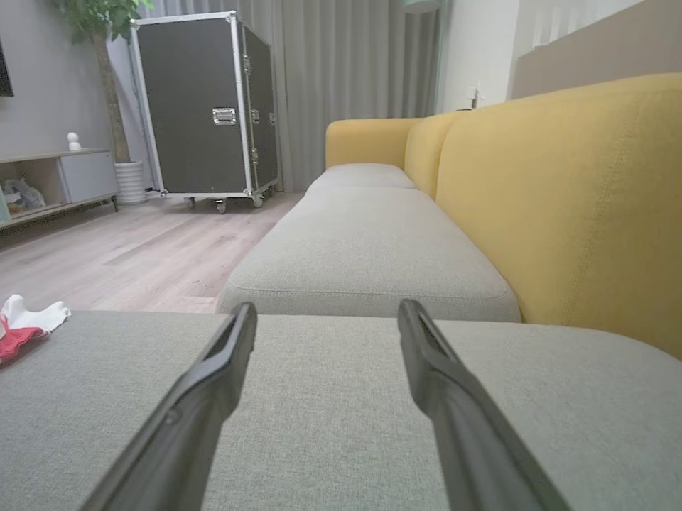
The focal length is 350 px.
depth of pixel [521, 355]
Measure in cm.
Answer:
37.5 cm
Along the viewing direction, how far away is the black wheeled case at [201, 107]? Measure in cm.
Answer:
245.9 cm
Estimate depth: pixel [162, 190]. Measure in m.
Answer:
2.658 m
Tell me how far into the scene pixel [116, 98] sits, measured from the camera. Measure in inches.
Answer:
115.1 in
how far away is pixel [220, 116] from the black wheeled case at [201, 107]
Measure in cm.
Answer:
14.5 cm
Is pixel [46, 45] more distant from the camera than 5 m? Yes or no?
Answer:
No
